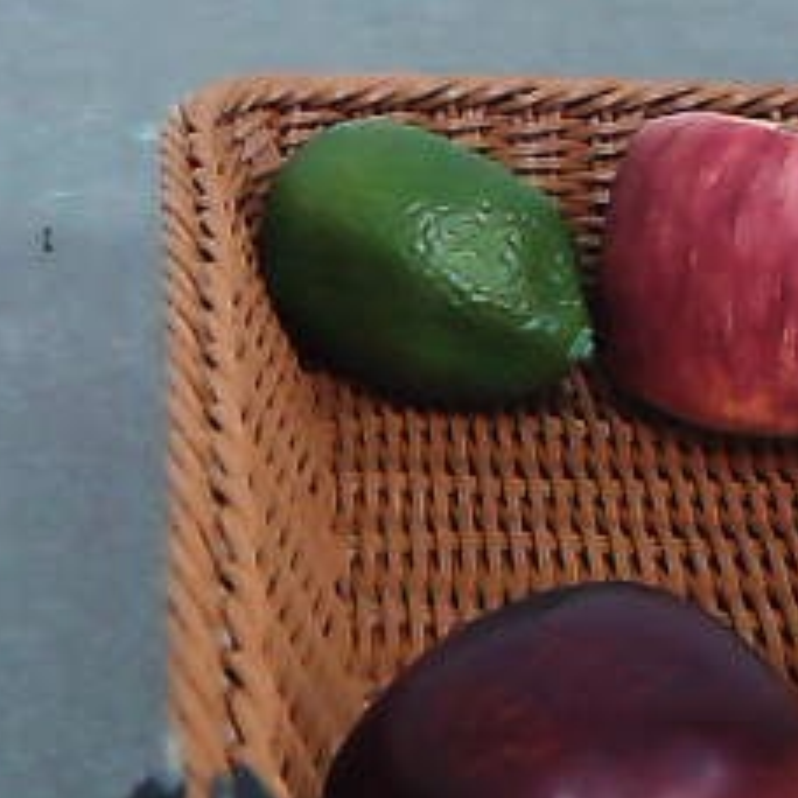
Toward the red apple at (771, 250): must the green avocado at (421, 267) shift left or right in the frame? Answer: right
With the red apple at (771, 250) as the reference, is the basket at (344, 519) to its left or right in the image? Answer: left
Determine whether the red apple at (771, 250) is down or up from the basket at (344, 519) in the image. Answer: up
